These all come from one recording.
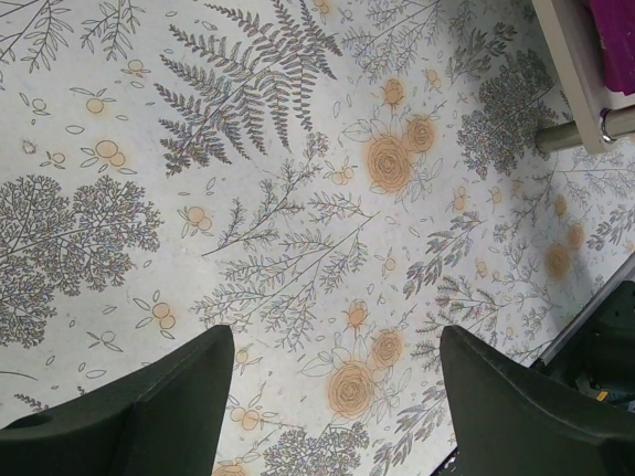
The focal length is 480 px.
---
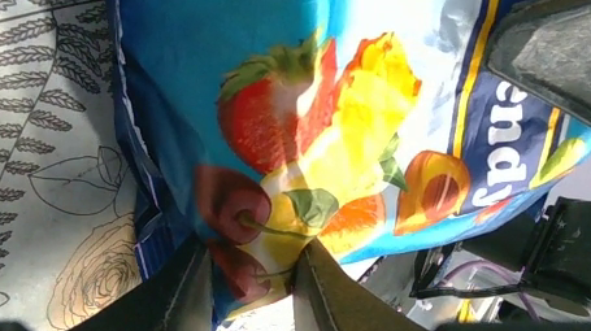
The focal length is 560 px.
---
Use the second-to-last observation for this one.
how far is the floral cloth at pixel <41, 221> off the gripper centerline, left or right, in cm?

15.8 cm to the left

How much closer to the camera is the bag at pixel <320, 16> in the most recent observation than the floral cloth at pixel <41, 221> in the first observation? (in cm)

14.6 cm

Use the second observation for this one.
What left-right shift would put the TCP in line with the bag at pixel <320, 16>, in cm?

1.3 cm to the right

